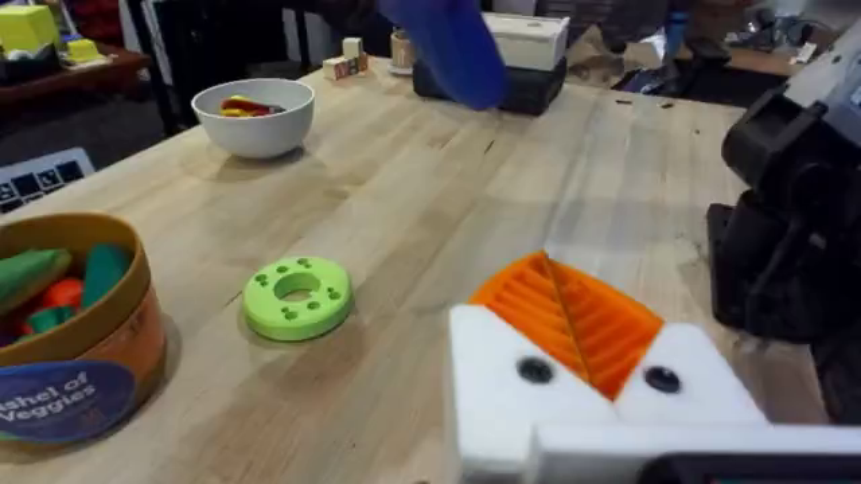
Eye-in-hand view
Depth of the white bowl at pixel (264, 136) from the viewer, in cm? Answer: 59.1
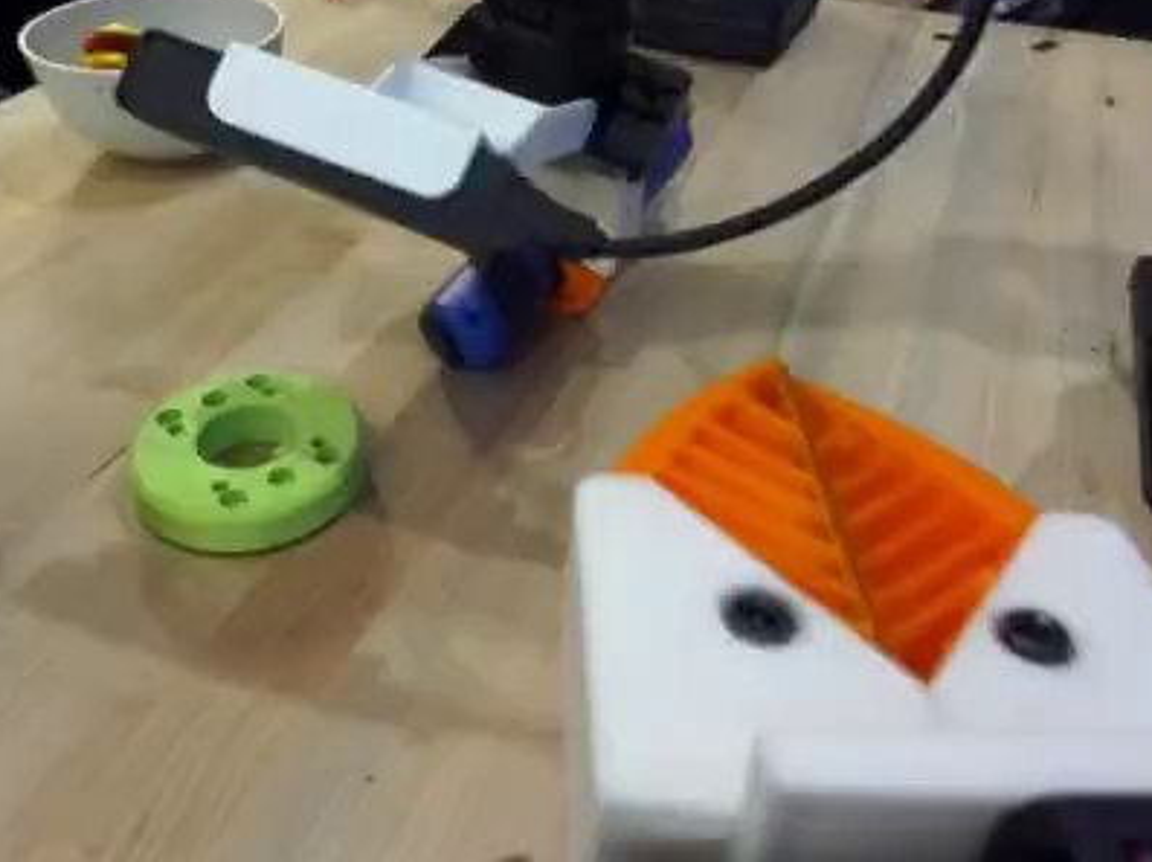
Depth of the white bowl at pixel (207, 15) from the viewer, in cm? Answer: 68.8
